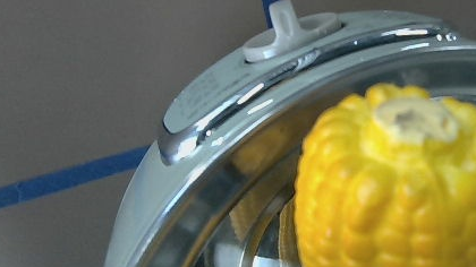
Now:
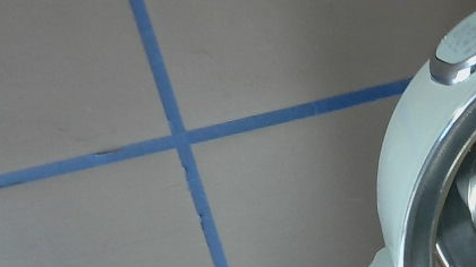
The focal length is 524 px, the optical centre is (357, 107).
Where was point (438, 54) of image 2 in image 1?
[165, 118]
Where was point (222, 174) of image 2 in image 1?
out of view
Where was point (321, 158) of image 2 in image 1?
[47, 257]
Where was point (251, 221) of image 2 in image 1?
out of view
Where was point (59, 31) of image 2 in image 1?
out of view
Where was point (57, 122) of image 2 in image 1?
out of view
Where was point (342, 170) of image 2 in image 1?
out of view
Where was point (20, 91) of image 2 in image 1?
out of view
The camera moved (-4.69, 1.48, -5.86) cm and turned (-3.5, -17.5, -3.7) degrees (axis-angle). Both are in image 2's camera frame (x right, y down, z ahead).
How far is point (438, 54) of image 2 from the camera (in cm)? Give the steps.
Match in image 1: (165, 118)
Lens distortion: small
Without the rotation = (165, 118) rotated by (3.5, 17.5, 3.7) degrees = (334, 79)
Parallax in x = 334 - 438 = -104 px
Pixels from centre = 334 - 357 = -23 px
Depth = (focal length * move right - pixels from centre * move ahead) / parallax = (524 * (-4.69) - (-23) * (-5.86)) / (-104) = (-2457.56 - 134.78) / (-104) = -2592.34 / (-104) = 24.9 cm
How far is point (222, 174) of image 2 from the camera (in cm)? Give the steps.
Match in image 1: out of view, so can't triangulate
Depth by eye ~ 35.5 cm
